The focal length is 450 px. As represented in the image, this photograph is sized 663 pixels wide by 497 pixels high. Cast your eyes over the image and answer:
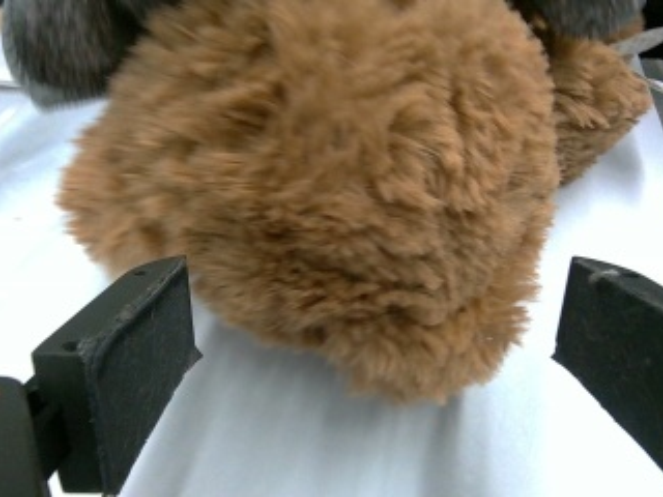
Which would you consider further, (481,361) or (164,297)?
(481,361)

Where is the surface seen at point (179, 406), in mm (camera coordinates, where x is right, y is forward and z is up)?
(-56, 166, -58)

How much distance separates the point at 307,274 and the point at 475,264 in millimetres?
43

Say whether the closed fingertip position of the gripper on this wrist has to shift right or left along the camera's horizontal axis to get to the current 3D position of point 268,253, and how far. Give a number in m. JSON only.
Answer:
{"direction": "left", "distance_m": 0.027}

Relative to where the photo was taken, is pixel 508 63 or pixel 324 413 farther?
pixel 324 413

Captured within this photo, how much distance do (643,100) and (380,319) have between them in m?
0.166

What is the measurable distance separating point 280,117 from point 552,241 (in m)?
0.150

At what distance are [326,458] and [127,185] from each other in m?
0.107

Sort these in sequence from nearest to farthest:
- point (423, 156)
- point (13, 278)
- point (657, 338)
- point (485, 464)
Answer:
1. point (657, 338)
2. point (423, 156)
3. point (485, 464)
4. point (13, 278)

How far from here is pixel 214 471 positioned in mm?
151

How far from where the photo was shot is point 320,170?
10.7 cm

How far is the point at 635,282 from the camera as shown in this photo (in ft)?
0.248

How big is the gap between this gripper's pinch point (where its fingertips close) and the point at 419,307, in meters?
0.015

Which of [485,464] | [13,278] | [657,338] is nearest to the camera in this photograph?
[657,338]

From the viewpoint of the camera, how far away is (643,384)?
7.1cm

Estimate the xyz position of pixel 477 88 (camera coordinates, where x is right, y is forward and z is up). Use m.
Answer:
(0.035, 0.106, 0.038)

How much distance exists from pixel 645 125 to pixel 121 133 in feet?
0.880

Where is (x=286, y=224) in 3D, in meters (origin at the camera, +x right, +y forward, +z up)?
(-0.011, 0.112, 0.006)

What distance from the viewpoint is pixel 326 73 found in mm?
103

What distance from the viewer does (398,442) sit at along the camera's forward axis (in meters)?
0.152

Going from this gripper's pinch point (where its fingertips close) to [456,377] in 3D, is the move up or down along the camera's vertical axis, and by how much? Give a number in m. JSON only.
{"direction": "down", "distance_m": 0.030}

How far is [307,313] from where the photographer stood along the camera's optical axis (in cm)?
12.1

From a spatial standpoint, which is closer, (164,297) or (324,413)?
(164,297)

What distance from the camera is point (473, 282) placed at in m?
0.118

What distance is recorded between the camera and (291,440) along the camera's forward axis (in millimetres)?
155

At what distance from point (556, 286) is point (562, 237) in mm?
29

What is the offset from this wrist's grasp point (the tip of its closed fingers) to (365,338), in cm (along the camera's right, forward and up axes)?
(-0.1, 1.1, -1.7)
